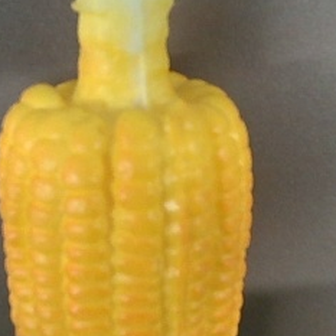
What's farther from the viewpoint: the corn near (125, 249) or the spot at (294, 268)? Tell me briefly.

The spot at (294, 268) is the farther one.

What distance is the spot at (182, 316) from the camera at? Tell me briefly.

That's 0.104 m.

What is the depth value of the spot at (137, 214)? Tell me briefly.

It's 0.094 m away.

camera to the spot at (244, 159) distance pls
Tell me briefly.

That's 0.103 m.

Tell me if the spot at (135, 166) is beyond 0.2 m from the camera.

No.

